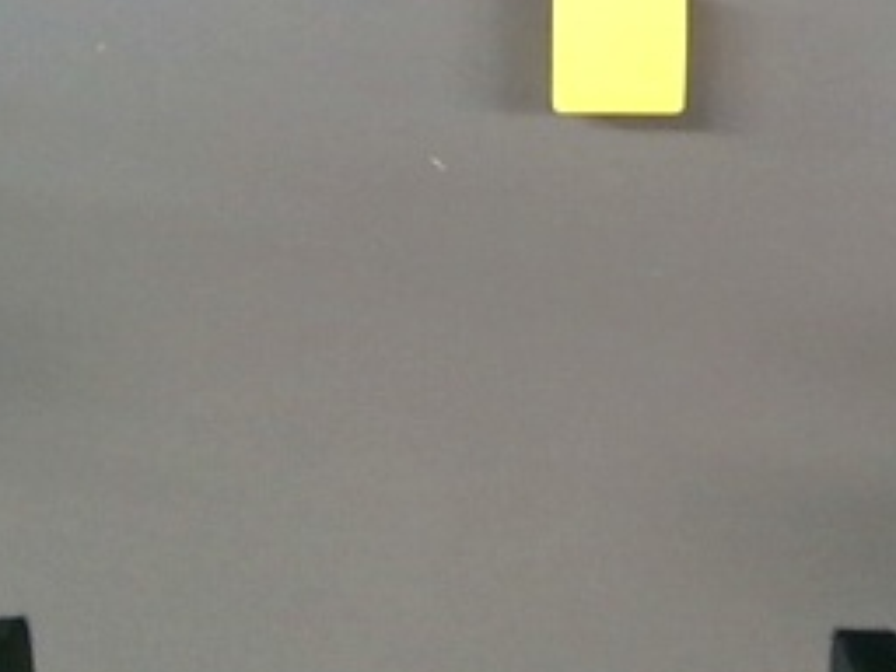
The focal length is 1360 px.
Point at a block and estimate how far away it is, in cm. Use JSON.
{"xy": [614, 26], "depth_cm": 50.8}
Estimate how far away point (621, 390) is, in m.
0.57
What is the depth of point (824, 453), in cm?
56.9
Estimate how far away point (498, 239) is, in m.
0.57
